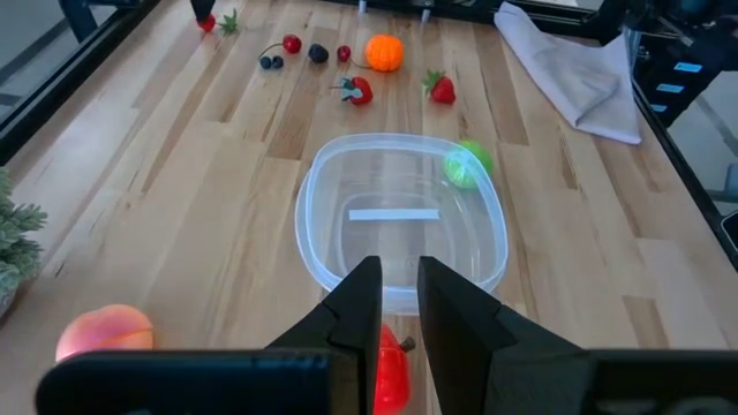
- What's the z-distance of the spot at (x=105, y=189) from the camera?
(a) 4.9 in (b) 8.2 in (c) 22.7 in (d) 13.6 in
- d
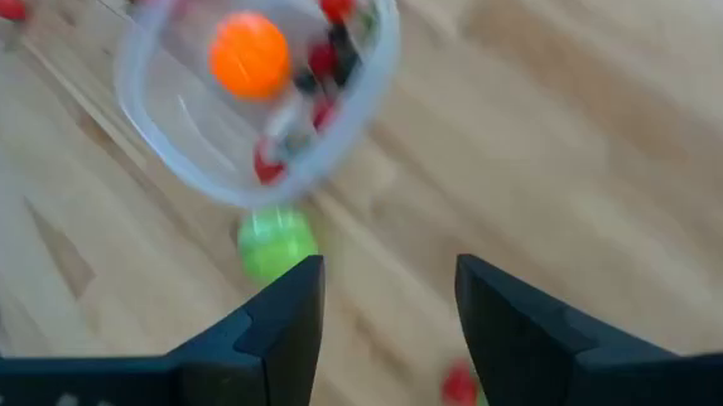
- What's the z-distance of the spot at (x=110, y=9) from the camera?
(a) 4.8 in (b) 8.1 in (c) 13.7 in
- c
